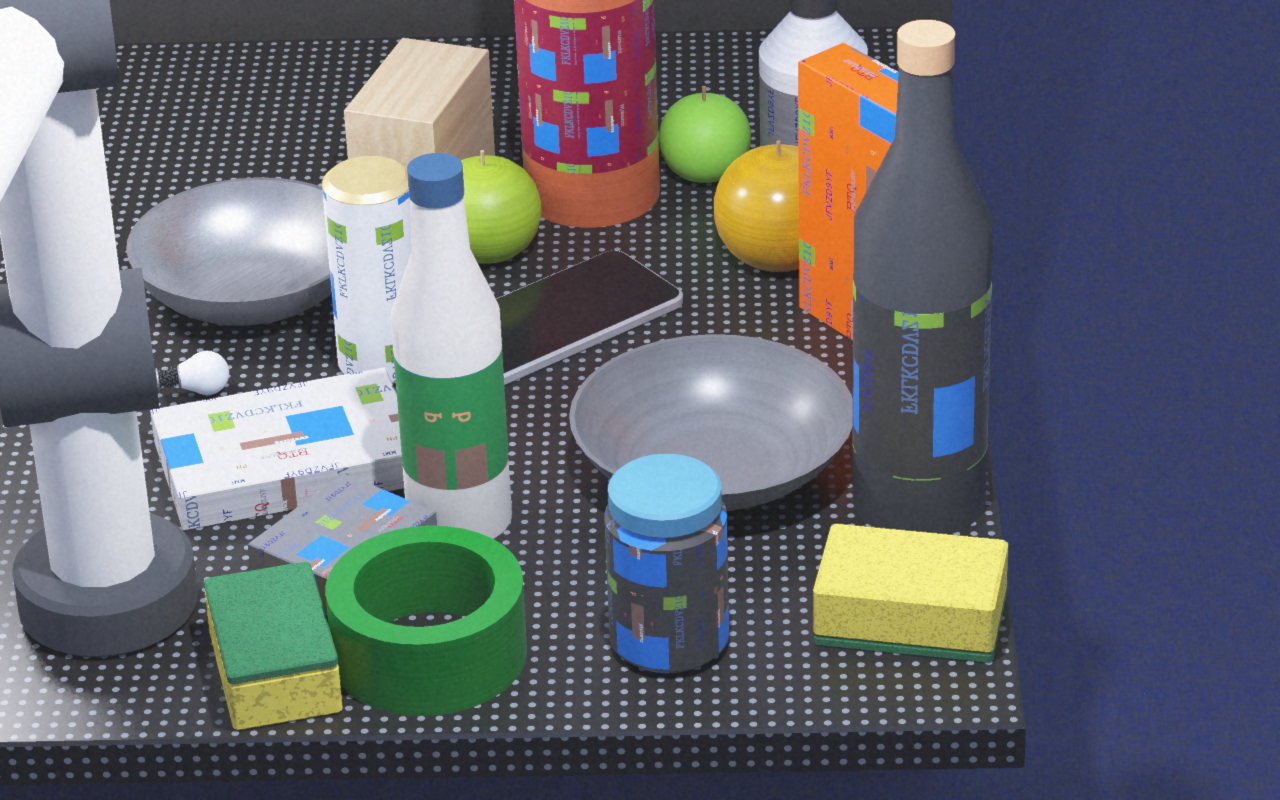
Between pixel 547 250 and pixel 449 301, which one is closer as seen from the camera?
pixel 449 301

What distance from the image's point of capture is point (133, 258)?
2.274 meters

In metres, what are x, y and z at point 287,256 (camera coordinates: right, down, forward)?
(-0.223, -0.091, 2.338)

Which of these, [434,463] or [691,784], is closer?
[434,463]

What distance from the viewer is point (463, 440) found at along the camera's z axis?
6.700ft

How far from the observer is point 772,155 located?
2.285 meters

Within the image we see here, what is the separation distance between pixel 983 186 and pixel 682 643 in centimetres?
181.0

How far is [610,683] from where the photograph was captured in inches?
77.79

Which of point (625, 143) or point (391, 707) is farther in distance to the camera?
point (625, 143)

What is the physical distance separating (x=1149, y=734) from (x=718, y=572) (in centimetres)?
111.2

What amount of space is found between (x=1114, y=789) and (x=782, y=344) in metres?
0.882

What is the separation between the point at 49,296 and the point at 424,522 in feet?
0.908

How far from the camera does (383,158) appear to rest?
218.0 cm

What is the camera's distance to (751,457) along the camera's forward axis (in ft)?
7.021

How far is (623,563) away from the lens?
1.945 m

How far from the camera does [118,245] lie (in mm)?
2364

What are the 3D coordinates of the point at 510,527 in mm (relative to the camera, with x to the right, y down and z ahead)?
(-74, 72, 2097)

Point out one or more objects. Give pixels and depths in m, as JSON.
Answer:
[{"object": "sponge", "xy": [911, 593], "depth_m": 1.972}, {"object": "bulb", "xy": [197, 374], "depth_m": 2.202}]
